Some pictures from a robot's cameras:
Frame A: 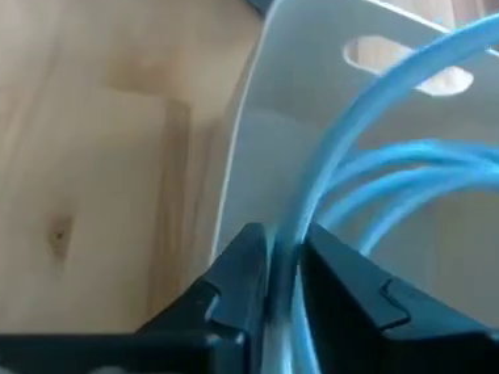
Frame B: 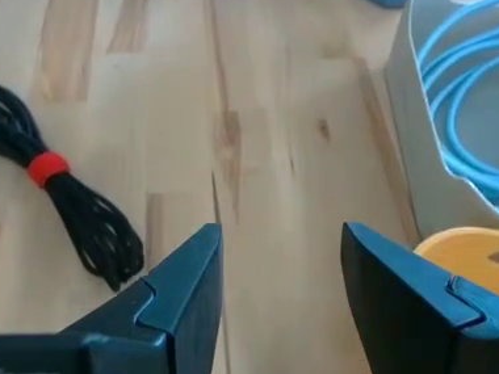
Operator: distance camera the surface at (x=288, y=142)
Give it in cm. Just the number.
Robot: 30.3
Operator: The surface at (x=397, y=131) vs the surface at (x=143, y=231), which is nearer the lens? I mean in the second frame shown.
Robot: surface at (x=143, y=231)
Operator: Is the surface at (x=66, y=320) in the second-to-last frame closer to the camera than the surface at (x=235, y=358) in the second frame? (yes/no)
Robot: Yes
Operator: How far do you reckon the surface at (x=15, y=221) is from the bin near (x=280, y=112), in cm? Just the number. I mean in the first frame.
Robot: 12.3
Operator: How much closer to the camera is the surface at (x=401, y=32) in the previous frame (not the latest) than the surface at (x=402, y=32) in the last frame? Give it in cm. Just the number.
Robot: 14.1
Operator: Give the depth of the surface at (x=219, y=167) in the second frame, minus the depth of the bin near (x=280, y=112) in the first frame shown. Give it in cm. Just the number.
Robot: 8.6
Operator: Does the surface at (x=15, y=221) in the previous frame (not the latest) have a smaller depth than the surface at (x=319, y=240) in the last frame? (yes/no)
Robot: Yes
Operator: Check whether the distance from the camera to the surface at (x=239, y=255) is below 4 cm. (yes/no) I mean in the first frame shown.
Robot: No
